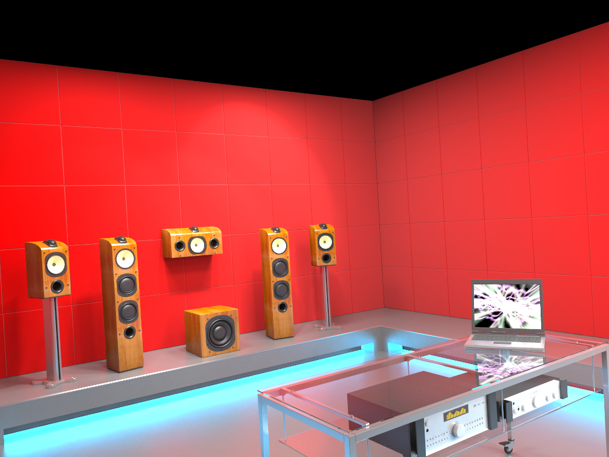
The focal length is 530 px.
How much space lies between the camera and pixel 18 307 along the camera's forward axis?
4176 mm

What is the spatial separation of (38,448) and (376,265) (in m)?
4.05

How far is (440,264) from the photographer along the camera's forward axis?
221 inches

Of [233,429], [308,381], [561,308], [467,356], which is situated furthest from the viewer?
[561,308]

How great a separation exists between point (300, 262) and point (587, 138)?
2951mm

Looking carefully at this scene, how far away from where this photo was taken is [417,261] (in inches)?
232

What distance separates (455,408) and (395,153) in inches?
177

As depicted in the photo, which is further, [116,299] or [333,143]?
[333,143]

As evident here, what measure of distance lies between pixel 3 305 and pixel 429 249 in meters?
4.07

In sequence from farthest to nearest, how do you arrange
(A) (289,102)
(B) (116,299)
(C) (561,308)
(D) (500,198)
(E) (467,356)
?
(A) (289,102) → (D) (500,198) → (C) (561,308) → (B) (116,299) → (E) (467,356)

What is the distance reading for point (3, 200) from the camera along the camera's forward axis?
4140mm

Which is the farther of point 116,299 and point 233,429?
point 116,299

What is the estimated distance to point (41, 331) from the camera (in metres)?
4.27

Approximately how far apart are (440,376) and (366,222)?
168 inches

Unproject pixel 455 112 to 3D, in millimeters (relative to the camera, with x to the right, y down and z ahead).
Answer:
(1538, -1181, 5359)

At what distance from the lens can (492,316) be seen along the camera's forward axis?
2648 mm

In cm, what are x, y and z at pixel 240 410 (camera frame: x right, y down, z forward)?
(-46, 131, 379)

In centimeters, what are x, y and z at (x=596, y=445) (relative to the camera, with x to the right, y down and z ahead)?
(161, 120, 290)

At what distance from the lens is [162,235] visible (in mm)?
4828

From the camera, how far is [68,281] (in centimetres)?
391

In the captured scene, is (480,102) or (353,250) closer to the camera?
(480,102)

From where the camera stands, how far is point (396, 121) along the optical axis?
6.06 m

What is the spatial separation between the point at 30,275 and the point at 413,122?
4.07 metres
